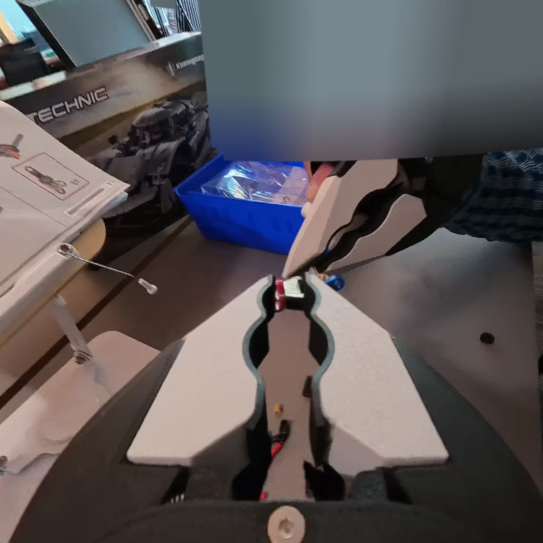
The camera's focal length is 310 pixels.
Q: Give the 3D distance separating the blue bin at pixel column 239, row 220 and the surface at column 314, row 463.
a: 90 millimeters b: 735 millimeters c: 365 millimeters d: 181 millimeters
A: c: 365 millimeters
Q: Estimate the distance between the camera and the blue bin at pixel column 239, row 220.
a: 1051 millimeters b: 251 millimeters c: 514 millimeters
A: c: 514 millimeters
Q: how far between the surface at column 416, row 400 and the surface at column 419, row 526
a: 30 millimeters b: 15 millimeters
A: a: 30 millimeters
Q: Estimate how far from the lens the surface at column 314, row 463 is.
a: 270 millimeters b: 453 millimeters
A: a: 270 millimeters
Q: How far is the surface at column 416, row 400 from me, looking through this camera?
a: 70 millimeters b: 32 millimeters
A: a: 70 millimeters
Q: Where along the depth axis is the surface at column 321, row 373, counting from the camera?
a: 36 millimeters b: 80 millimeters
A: b: 80 millimeters
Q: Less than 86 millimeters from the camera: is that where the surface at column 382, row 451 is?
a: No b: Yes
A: b: Yes
